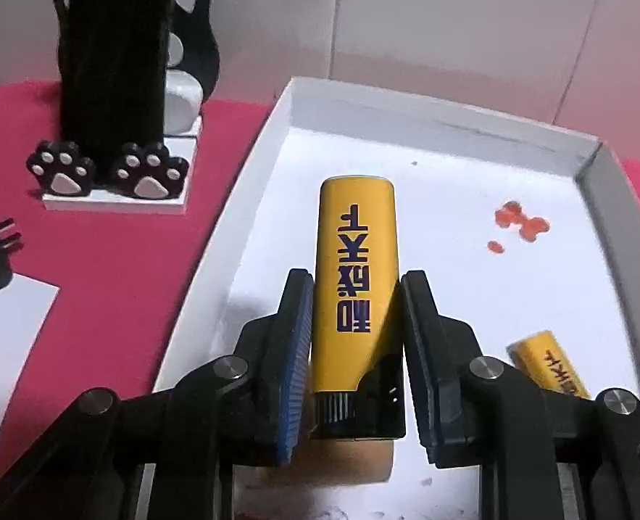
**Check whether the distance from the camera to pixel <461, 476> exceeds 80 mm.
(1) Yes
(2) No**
(1) Yes

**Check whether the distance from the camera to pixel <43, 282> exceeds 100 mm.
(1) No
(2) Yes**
(2) Yes

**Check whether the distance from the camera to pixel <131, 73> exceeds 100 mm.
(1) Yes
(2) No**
(1) Yes

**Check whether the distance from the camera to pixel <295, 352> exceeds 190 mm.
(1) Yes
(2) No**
(2) No

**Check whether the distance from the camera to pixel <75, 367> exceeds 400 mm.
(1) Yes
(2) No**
(2) No

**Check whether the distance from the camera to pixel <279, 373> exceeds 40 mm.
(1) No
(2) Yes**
(2) Yes

